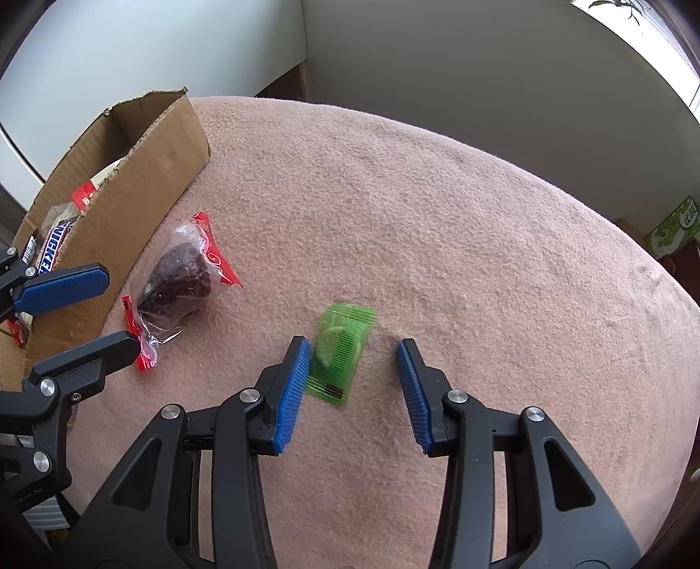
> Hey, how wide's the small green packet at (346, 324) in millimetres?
Width-wise, the small green packet at (346, 324) comes in at 21 millimeters.
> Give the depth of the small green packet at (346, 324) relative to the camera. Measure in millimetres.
The depth of the small green packet at (346, 324) is 122 millimeters.
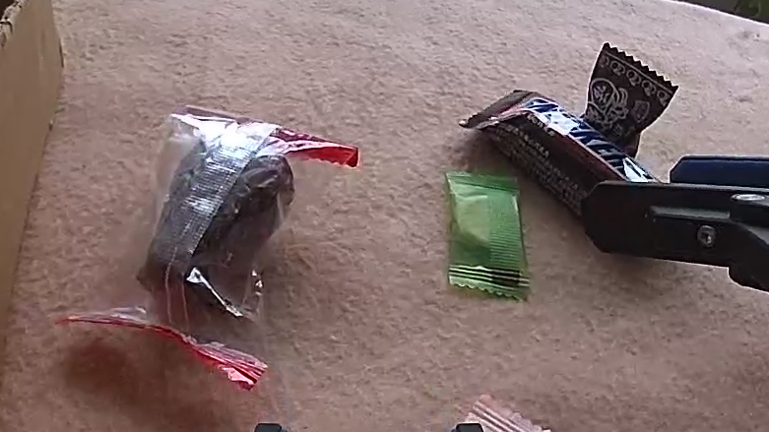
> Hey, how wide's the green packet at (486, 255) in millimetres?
Width-wise, the green packet at (486, 255) comes in at 23 millimeters.
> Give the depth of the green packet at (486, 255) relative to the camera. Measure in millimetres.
The depth of the green packet at (486, 255) is 177 millimeters.
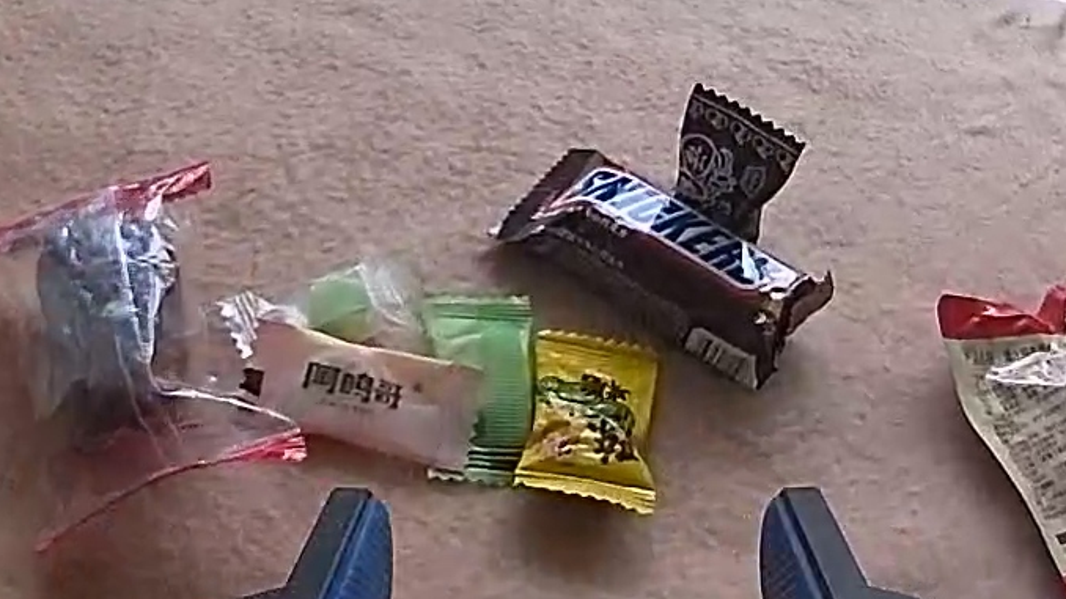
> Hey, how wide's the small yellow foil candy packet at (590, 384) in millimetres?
Width-wise, the small yellow foil candy packet at (590, 384) comes in at 25 millimeters.
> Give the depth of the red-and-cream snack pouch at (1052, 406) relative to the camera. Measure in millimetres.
The depth of the red-and-cream snack pouch at (1052, 406) is 226 millimeters.
